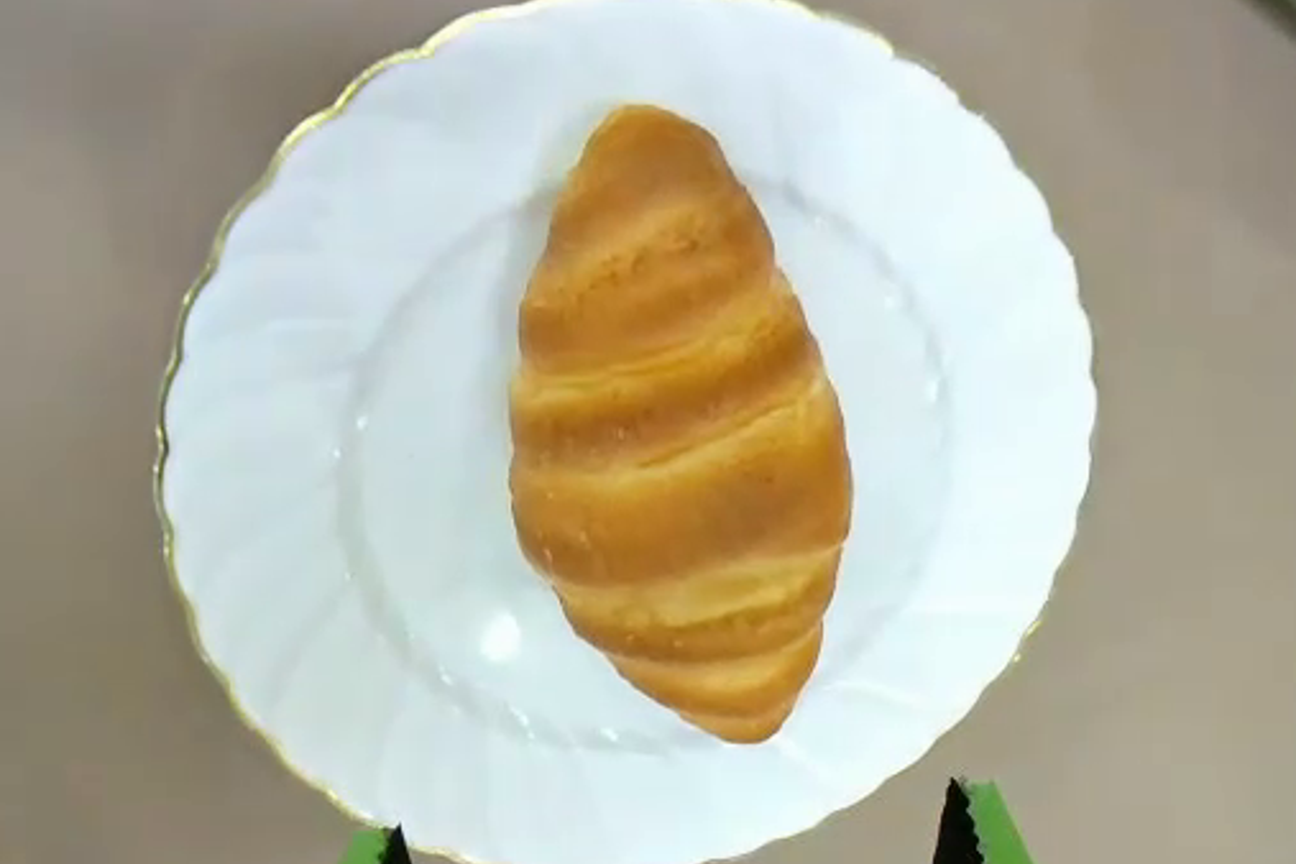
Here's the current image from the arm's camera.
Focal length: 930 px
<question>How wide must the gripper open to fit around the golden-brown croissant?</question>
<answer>64mm</answer>
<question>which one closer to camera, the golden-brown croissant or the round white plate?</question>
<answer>the golden-brown croissant</answer>
